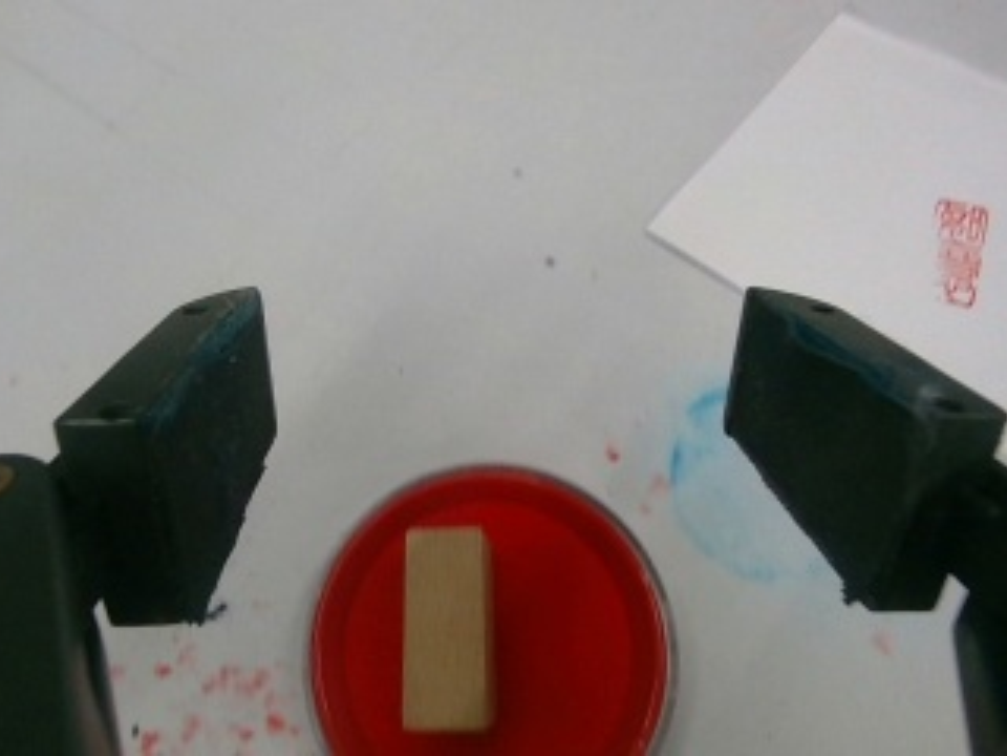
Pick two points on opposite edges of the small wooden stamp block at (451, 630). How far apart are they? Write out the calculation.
Real size ≈ 1.6 cm
Edge pixels: (404, 630), (492, 630)
Apparent size = 492 - 404 = 88 px
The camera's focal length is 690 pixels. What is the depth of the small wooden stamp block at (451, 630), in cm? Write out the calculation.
Depth = focal length * real size / apparent size = 690 * 1.6 / 88 = 12.5 cm
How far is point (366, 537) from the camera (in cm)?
15.7
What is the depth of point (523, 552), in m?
0.15
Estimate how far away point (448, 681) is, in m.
0.12
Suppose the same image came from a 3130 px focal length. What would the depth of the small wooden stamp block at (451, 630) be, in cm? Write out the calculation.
Depth = focal length * real size / apparent size = 3130 * 1.6 / 88 = 56.9 cm
